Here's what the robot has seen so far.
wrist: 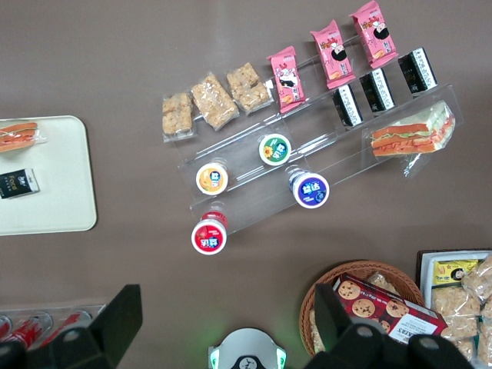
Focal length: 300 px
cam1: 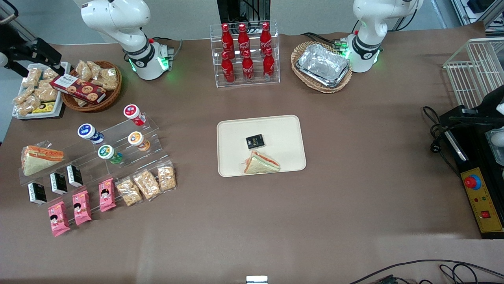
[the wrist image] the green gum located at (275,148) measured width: 0.056 m
